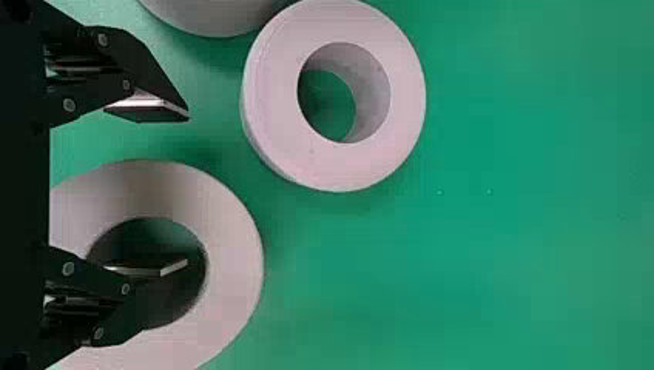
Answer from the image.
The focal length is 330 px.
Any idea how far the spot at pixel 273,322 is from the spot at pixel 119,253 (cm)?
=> About 10cm.
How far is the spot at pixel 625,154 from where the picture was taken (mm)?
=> 298mm or so.
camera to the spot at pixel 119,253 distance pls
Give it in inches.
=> It's roughly 7in from the lens.
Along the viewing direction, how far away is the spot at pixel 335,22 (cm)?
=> Maybe 16cm.
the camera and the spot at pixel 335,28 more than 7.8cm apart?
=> Yes
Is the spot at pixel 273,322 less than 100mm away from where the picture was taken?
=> No
